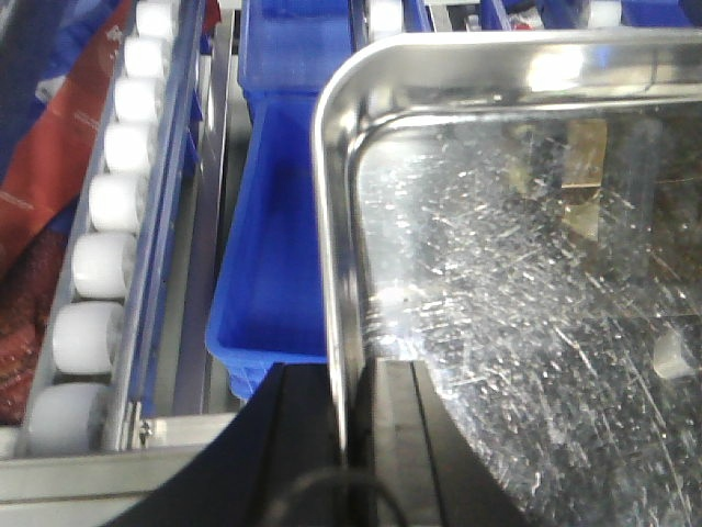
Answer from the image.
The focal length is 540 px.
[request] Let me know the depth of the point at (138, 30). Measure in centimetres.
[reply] approx. 36 cm
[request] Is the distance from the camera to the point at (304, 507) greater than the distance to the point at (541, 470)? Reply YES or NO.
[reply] NO
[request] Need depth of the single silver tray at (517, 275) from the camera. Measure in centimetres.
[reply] approx. 18 cm
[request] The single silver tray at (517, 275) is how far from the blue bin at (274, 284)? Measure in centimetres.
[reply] approx. 64 cm
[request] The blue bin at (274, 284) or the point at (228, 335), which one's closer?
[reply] the point at (228, 335)
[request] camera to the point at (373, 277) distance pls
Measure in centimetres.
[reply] approx. 17 cm
